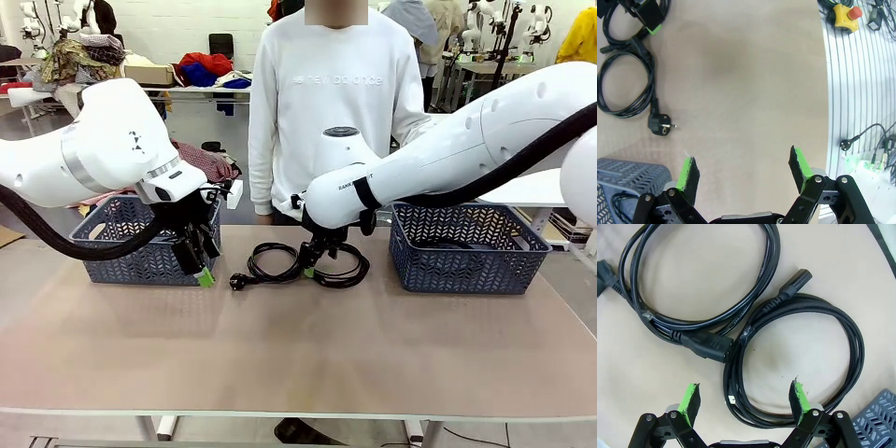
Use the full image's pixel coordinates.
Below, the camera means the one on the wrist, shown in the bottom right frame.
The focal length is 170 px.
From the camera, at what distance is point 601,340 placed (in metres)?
0.159

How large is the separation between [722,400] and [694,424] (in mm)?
59

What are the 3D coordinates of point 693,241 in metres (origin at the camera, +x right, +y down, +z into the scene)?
(-0.052, -0.096, 0.140)

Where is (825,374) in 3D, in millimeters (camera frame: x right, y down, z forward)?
(98, 42, 191)

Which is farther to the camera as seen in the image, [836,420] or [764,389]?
[764,389]

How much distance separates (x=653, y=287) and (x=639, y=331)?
5.1 cm

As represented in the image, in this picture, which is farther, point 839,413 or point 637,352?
point 637,352

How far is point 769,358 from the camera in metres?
0.180

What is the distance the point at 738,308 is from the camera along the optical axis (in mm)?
151

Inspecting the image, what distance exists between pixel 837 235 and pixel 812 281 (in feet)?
0.220

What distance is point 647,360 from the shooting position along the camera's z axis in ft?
0.562

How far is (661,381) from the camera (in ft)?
0.590

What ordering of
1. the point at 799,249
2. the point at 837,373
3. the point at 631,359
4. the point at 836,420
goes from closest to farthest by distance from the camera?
1. the point at 836,420
2. the point at 799,249
3. the point at 631,359
4. the point at 837,373

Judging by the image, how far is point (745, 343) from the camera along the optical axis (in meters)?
0.160

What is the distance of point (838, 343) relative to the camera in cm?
18.1

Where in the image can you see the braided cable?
[731, 380]

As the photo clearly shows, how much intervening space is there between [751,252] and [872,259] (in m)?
0.155

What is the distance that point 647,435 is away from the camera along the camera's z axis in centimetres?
7.6
